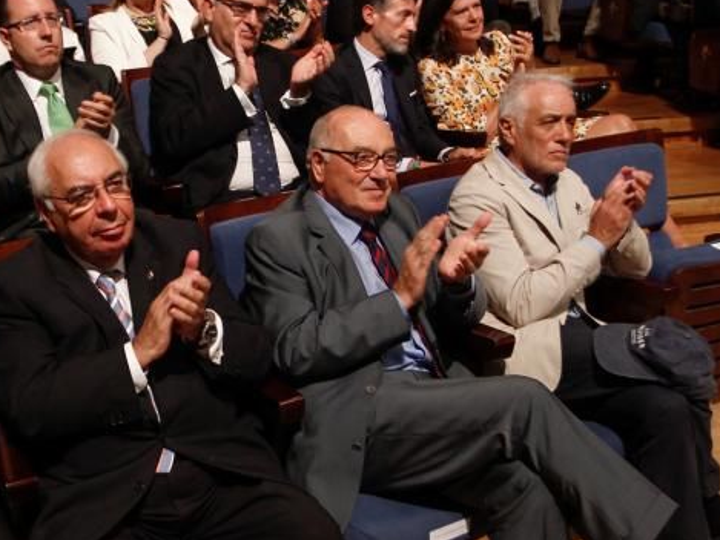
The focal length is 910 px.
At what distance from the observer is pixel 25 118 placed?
228cm

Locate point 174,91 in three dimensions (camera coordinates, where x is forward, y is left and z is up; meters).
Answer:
(2.45, 0.51, 0.49)

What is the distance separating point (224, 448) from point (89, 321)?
0.32 m

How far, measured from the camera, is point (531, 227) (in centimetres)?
199

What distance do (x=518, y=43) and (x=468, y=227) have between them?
1.19 m

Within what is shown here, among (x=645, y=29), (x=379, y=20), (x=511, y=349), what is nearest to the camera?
(x=511, y=349)

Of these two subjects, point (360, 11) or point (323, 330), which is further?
point (360, 11)

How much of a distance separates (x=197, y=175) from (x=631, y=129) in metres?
1.20

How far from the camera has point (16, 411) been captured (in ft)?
4.73

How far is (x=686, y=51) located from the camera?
14.2ft

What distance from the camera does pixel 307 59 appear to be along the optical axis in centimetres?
250

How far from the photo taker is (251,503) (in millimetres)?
1523

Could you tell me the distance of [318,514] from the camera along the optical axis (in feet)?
5.02

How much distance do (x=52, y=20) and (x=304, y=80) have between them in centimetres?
69

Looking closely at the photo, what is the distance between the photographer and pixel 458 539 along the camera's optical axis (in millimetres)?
1648

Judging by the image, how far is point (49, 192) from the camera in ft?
4.94

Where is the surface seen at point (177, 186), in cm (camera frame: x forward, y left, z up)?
(239, 49, 22)

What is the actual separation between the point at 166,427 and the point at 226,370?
5.7 inches

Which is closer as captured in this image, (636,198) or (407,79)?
(636,198)

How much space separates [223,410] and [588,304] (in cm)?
101

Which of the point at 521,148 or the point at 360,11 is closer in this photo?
the point at 521,148

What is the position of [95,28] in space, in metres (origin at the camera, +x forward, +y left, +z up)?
(2.90, 0.86, 0.79)

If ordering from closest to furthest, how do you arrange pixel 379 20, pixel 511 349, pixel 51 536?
1. pixel 51 536
2. pixel 511 349
3. pixel 379 20
